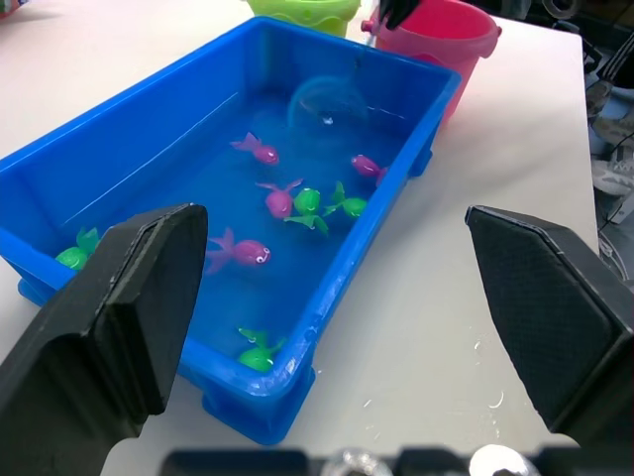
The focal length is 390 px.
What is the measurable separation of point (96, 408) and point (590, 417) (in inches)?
3.12

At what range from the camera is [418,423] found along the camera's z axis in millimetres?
209

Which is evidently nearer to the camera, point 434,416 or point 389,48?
point 434,416

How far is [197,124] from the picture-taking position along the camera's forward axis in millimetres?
324

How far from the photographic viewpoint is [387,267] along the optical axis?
27.6 centimetres

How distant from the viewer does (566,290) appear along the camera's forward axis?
0.210 ft

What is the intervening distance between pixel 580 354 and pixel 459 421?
0.578 ft

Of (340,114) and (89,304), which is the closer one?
(89,304)

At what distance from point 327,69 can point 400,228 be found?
6.46 inches

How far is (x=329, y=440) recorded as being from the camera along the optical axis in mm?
198

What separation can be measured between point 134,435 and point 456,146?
1.285 feet

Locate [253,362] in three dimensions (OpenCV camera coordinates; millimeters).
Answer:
(-34, 69, 211)

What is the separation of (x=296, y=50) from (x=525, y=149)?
25.9cm

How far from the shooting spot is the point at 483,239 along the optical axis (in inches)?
3.64

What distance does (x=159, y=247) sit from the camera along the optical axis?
0.067 metres

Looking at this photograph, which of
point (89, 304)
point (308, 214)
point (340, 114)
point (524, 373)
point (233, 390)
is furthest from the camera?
point (340, 114)

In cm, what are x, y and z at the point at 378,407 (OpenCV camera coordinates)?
(3.5, 9.4, 21.4)

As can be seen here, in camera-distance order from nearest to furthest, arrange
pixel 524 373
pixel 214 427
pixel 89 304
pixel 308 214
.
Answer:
pixel 89 304
pixel 524 373
pixel 214 427
pixel 308 214

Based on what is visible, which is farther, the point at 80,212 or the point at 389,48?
the point at 389,48

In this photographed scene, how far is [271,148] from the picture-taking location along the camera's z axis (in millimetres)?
337

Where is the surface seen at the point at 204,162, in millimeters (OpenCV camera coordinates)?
(-91, -61, 319)

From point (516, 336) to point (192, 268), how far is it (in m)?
0.070

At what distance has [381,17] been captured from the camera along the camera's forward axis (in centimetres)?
33.7
